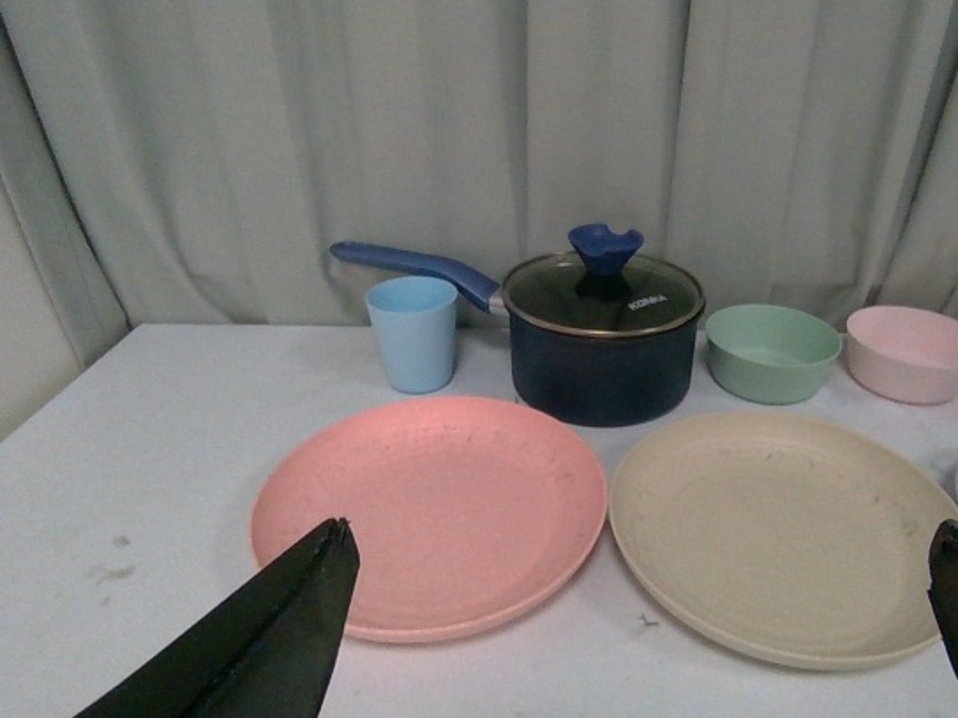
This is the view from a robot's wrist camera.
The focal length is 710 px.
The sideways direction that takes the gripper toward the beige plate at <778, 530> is right.
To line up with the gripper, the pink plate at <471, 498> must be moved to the right in this image.
